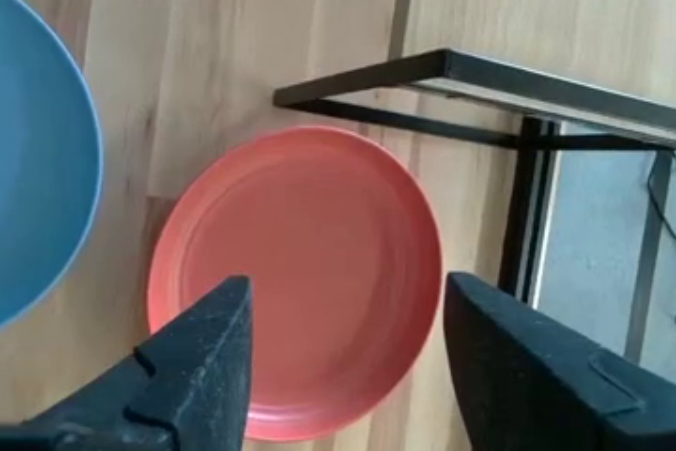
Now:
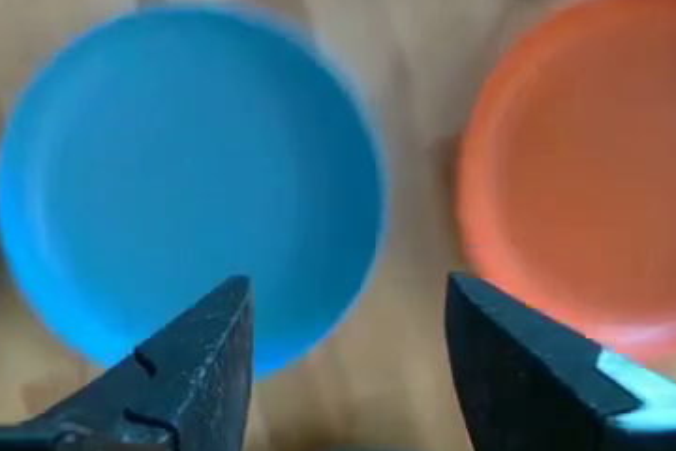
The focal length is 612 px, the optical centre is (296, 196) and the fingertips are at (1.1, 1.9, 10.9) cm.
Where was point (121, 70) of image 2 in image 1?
out of view
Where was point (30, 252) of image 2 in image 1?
out of view
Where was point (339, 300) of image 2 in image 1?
[5, 304]
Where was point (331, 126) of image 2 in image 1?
[62, 143]
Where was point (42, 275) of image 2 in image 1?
out of view
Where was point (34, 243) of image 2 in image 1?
out of view
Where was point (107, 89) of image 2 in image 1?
out of view
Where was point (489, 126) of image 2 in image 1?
[203, 201]
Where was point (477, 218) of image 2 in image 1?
[165, 271]
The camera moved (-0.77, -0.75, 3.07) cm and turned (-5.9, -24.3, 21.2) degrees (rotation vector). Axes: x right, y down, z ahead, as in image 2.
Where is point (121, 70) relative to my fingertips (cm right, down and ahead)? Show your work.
Match in image 1: out of view, so can't triangulate
Depth ≈ 32.2 cm
Right of the camera = (x − centre x) × depth ÷ focal length = (121 − 296) × 32.2 ÷ 612 = -9.2 cm
Down from the camera = (y − centre y) × depth ÷ focal length = (70 − 196) × 32.2 ÷ 612 = -6.6 cm
Offset = (right, down, depth) − fingertips = (-9.2, -6.6, 32.2) − (1.1, 1.9, 10.9) = (-10.3, -8.5, 21.3) cm
Would the fingertips close on that exact spot? no
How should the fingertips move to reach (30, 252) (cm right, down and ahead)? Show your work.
Match in image 1: out of view, so can't triangulate
Depth ≈ 32.3 cm
Right of the camera = (x − centre x) × depth ÷ focal length = (30 − 296) × 32.3 ÷ 612 = -14.0 cm
Down from the camera = (y − centre y) × depth ÷ focal length = (252 − 196) × 32.3 ÷ 612 = 3.0 cm
Offset = (right, down, depth) − fingertips = (-14.0, 3.0, 32.3) − (1.1, 1.9, 10.9) = (-15.1, 1.1, 21.4) cm
Would the fingertips close on that exact spot? no
